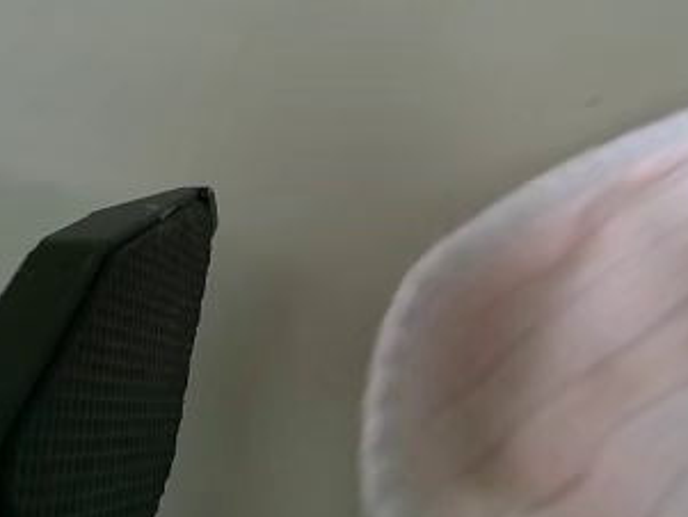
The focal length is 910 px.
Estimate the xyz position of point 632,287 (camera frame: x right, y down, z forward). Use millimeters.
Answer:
(54, 5, 168)

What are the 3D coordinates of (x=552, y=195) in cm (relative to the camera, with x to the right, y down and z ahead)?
(4.1, -1.2, 17.5)

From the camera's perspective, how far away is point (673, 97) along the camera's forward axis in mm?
192

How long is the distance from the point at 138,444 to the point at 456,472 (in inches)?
2.99

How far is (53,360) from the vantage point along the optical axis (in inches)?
2.68

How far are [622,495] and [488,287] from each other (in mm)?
42

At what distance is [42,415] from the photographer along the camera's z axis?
2.60 inches

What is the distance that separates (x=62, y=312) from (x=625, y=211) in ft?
0.42

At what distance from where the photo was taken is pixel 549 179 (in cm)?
17.7

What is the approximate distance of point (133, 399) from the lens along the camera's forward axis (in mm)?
81

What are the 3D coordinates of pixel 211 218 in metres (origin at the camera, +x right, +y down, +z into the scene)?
(-0.015, -0.005, 0.107)

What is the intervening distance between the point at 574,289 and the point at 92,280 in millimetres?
110

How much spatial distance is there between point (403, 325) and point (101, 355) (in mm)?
88

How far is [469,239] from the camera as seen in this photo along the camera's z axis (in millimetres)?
168

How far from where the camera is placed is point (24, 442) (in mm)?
64

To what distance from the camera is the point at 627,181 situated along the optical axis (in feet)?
0.59

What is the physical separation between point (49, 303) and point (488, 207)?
11.2cm

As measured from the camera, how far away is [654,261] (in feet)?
0.56
